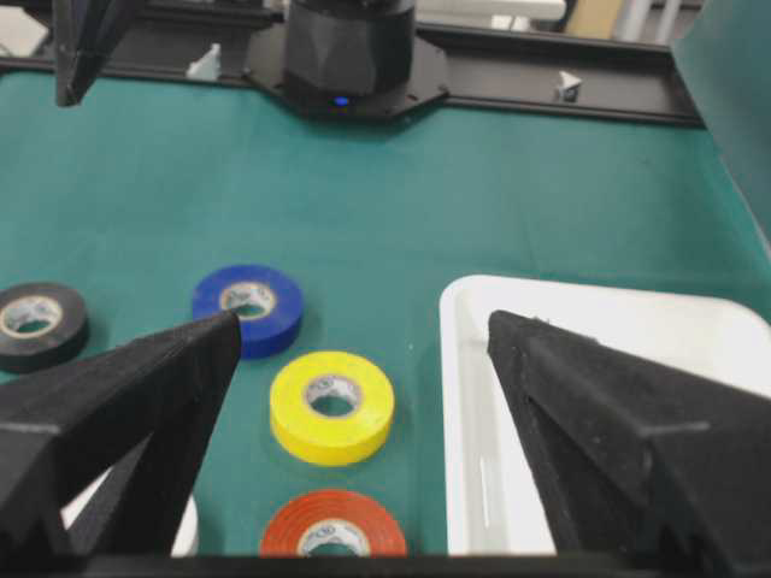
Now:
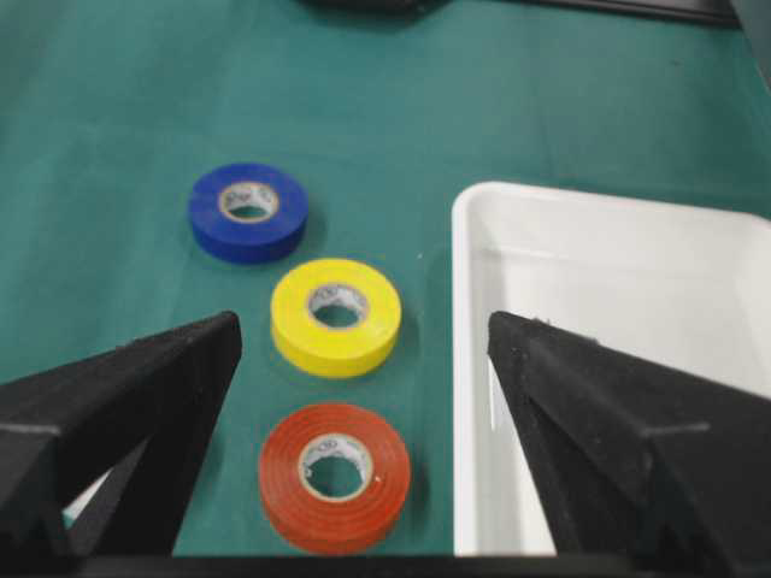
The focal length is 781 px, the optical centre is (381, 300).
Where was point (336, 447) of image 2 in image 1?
[334, 533]
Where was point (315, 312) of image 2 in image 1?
[311, 402]
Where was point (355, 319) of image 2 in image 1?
[351, 409]
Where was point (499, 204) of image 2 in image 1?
[484, 296]
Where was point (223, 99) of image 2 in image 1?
[222, 206]
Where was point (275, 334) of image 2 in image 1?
[274, 424]
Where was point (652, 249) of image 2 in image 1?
[631, 335]
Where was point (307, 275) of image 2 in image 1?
[304, 367]
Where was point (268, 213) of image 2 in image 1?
[266, 311]
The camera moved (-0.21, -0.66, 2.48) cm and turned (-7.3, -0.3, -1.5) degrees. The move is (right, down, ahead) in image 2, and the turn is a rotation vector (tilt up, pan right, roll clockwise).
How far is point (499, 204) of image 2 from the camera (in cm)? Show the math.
In image 1: (484, 296)
Lens distortion: small
Corrected for the turn = (484, 296) rotated by (7.3, 0.3, 1.5) degrees = (490, 199)
Parallax in x = 490 - 499 = -9 px, too small to triangulate
Estimated depth ≈ 49.4 cm
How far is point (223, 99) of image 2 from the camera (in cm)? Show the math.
In image 1: (222, 206)
Lens distortion: small
Corrected for the turn = (222, 206) rotated by (7.3, 0.3, 1.5) degrees = (226, 99)
Parallax in x = 226 - 223 = 3 px, too small to triangulate
Estimated depth ≈ 58.8 cm
